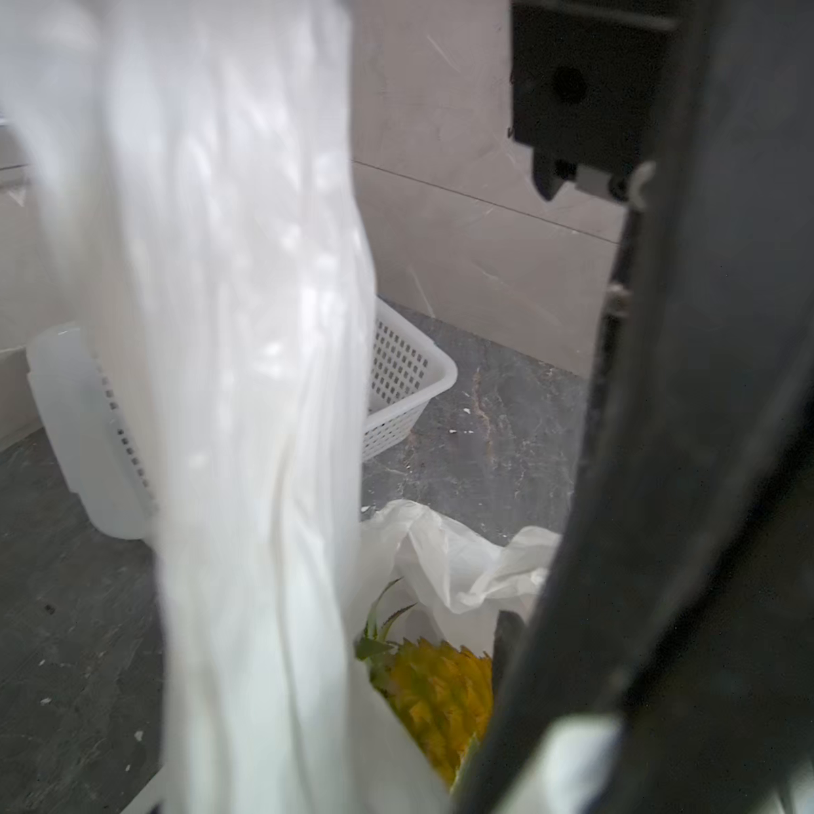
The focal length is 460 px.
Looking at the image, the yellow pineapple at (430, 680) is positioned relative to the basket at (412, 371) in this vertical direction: down.
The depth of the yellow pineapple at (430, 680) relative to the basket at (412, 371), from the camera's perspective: closer.
